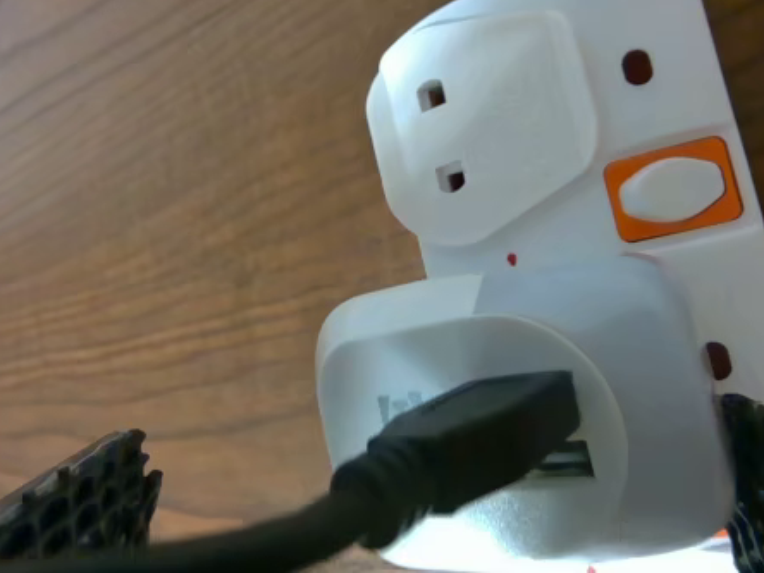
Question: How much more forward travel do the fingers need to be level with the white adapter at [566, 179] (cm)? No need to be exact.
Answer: 3 cm

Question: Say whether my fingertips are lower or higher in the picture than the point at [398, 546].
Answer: higher

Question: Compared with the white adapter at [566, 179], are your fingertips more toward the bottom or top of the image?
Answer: bottom

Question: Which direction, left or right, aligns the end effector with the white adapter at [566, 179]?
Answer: right

